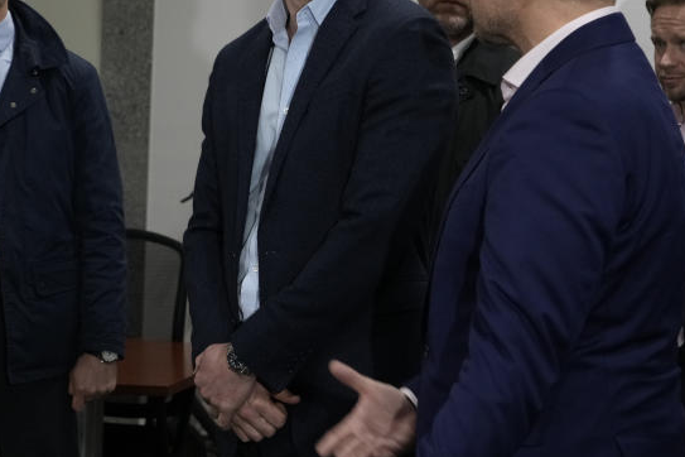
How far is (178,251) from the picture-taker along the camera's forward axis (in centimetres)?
433

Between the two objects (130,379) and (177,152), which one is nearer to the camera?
(130,379)

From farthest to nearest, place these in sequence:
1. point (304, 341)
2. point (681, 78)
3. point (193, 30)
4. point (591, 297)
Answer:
point (193, 30), point (681, 78), point (304, 341), point (591, 297)

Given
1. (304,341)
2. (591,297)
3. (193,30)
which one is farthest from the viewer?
(193,30)

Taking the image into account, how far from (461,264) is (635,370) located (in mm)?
242

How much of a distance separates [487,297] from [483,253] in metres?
0.05

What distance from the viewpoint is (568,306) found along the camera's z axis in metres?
1.39

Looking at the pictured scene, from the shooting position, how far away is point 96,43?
5.11 meters

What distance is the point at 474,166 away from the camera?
1536mm

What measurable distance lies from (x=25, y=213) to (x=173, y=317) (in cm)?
157

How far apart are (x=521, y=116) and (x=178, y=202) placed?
378cm

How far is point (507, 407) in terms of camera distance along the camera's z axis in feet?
4.49

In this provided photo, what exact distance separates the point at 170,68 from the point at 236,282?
3.03 m

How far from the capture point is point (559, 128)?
1.44 m

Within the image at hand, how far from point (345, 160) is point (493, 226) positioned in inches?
28.1

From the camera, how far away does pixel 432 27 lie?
215cm

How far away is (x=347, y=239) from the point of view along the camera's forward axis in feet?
6.64

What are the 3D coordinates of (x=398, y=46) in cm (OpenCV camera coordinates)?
(10, -32, 211)

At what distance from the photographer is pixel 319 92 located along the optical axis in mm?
2105

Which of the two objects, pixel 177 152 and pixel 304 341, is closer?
pixel 304 341

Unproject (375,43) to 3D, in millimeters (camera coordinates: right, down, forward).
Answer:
(57, -324, 2108)

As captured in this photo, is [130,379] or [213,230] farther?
[130,379]

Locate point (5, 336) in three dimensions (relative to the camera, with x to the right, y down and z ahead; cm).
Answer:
(-80, 26, 283)
